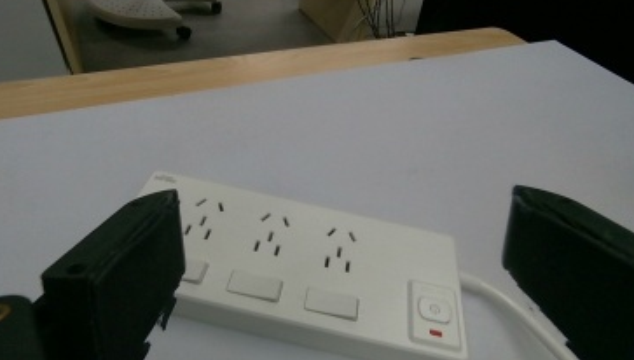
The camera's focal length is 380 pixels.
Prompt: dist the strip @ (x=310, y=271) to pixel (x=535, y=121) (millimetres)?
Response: Just about 347 mm.

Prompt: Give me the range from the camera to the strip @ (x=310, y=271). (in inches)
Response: About 8.8 in.

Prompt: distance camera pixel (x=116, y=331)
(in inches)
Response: That's 2.6 in.

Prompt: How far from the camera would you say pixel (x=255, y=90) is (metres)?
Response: Depth: 0.394 m.

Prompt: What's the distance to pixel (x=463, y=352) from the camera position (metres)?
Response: Pixel (x=463, y=352) sits about 0.204 m away.

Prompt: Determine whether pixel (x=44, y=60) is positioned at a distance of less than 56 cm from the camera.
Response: nope

